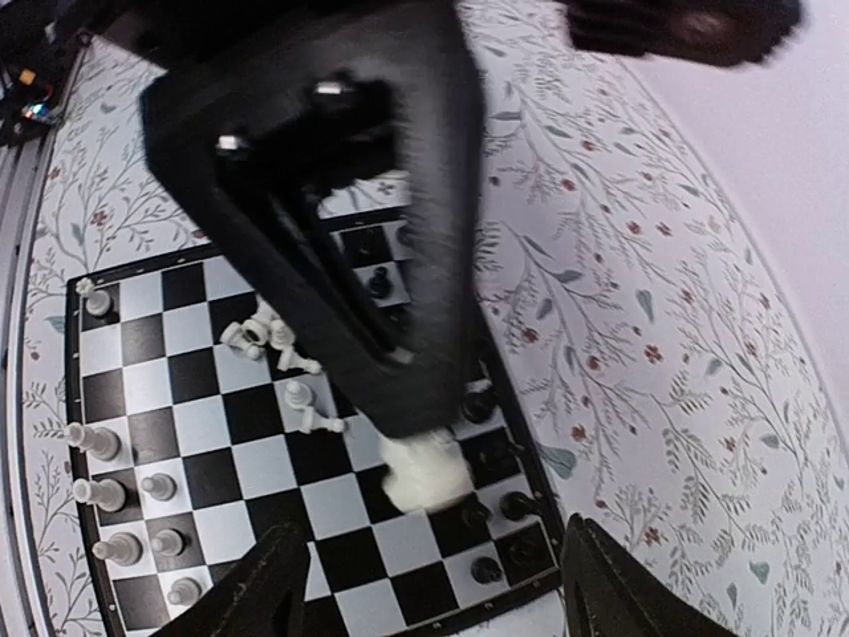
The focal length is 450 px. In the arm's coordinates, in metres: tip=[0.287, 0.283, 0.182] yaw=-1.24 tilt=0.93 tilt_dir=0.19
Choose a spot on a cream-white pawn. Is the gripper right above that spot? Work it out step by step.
Cream-white pawn: at (122, 547)
Spot straight below the gripper: (380, 536)
Error right in the image ≈ -0.144 m
Error up in the image ≈ -0.021 m
Image right, in the arm's axes = (cos(yaw), sin(yaw)) = (cos(-1.24), sin(-1.24)) = (0.325, -0.946)
Image up, in the arm's axes = (-sin(yaw), cos(yaw)) = (0.946, 0.325)
Move = error right × image right + error up × image up = -0.144 × (0.325, -0.946) + (-0.021) × (0.946, 0.325) = (-0.067, 0.129) m
Target = tip + move = (0.287, 0.283) + (-0.067, 0.129) = (0.220, 0.412) m
Distance to move = √((-0.067)² + 0.129²) = 0.145 m
Lined up (within 0.02 m)? 0.145 ≥ 0.02, so no
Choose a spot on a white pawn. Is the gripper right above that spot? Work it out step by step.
White pawn: at (96, 441)
Spot straight below the gripper: (380, 536)
Error right in the image ≈ -0.163 m
Error up in the image ≈ 0.035 m
Image right, in the arm's axes = (cos(yaw), sin(yaw)) = (cos(-1.24), sin(-1.24)) = (0.325, -0.946)
Image up, in the arm's axes = (-sin(yaw), cos(yaw)) = (0.946, 0.325)
Move = error right × image right + error up × image up = -0.163 × (0.325, -0.946) + 0.035 × (0.946, 0.325) = (-0.020, 0.166) m
Target = tip + move = (0.287, 0.283) + (-0.020, 0.166) = (0.267, 0.449) m
Distance to move = √((-0.020)² + 0.166²) = 0.167 m
Lined up (within 0.02 m)? 0.167 ≥ 0.02, so no
